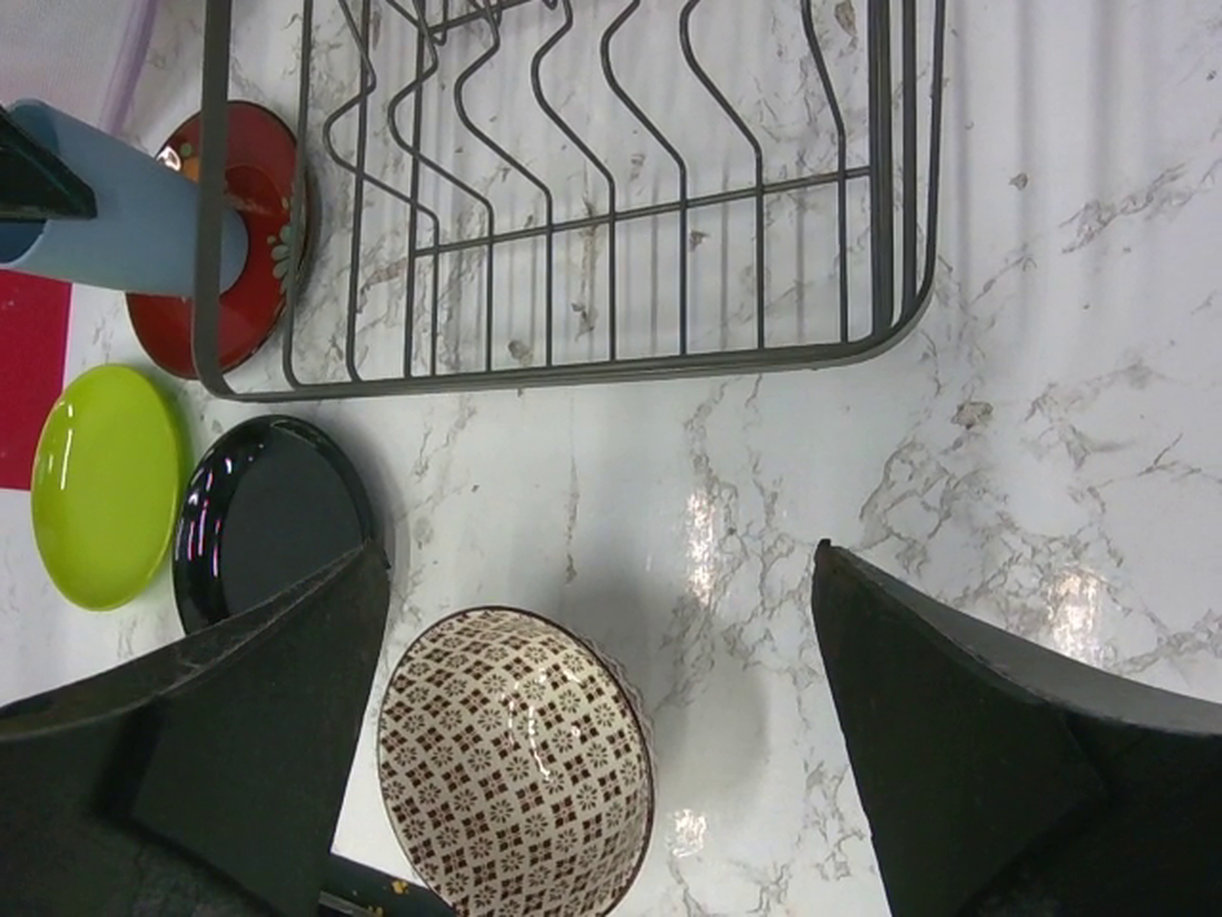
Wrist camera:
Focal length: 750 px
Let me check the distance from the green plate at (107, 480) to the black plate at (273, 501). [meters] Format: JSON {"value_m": 0.154}
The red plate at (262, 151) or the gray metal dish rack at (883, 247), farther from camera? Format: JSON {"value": "red plate"}
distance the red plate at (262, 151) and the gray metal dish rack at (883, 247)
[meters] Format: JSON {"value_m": 0.338}
